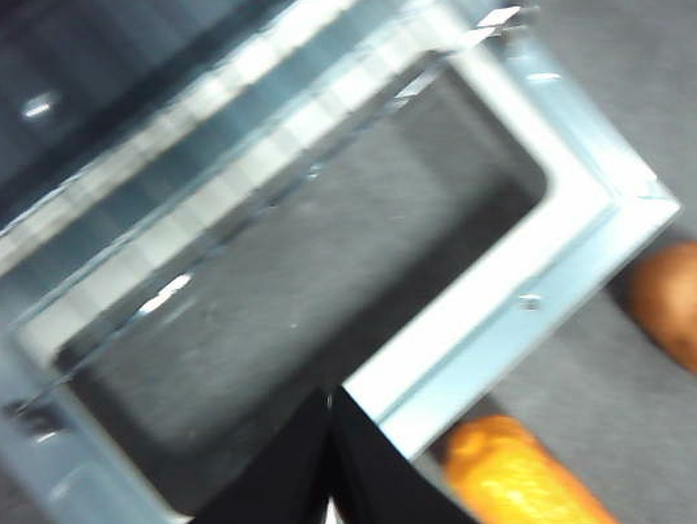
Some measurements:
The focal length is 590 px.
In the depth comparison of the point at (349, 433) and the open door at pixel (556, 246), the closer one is the point at (349, 433).
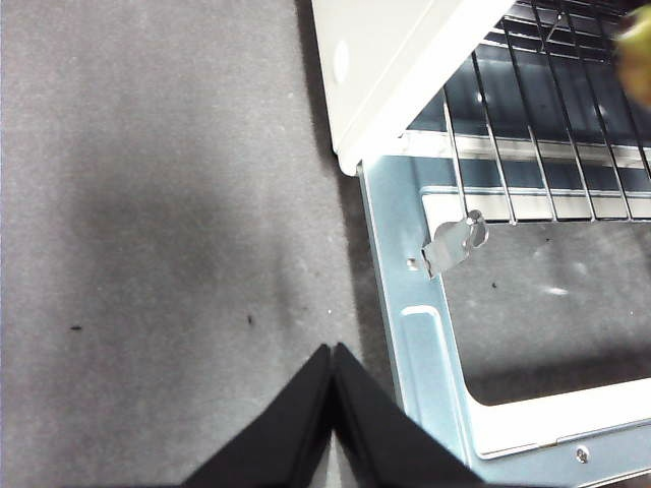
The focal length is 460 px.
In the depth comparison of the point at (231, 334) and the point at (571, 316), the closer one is the point at (231, 334).
